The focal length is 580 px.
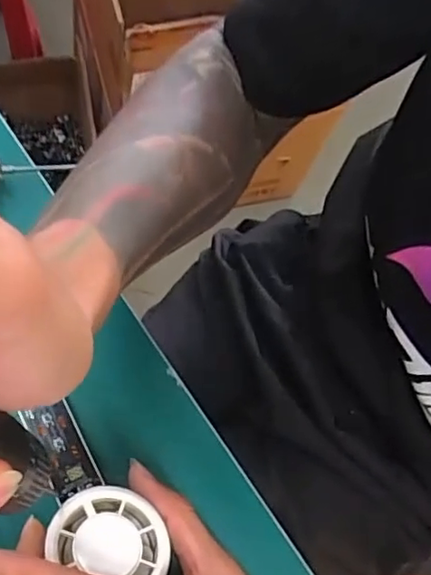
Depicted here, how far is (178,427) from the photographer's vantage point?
13.22 inches

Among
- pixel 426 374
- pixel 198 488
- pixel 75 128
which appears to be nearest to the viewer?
pixel 198 488

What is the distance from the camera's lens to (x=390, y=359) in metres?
0.45

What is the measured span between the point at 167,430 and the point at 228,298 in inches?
7.79

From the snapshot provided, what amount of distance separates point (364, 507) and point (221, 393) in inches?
5.39

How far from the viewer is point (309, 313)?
48.2cm

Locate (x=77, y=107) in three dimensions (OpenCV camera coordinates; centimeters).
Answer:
(-26.6, -32.9, 113.6)

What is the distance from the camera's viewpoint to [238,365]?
0.47 m

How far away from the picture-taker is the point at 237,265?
533mm

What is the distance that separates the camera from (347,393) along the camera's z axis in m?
0.46

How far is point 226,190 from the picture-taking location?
1.077 feet

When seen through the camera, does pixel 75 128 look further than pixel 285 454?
Yes

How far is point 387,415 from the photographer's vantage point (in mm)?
441

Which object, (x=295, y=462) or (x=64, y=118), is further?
(x=64, y=118)

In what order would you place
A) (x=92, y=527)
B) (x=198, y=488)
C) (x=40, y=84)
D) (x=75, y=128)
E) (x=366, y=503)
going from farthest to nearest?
(x=75, y=128) > (x=40, y=84) > (x=366, y=503) > (x=198, y=488) > (x=92, y=527)

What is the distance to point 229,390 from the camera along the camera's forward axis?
46.2 cm

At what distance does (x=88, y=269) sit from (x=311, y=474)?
0.32 m

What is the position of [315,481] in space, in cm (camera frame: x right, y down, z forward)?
(7.6, 15.0, 44.5)

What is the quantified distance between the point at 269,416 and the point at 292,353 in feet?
0.19

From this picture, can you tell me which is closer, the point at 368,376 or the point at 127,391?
the point at 127,391

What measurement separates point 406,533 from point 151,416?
9.43 inches

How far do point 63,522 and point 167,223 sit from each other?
14.3 cm

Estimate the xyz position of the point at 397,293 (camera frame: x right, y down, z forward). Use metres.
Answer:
(0.107, 0.008, 0.381)
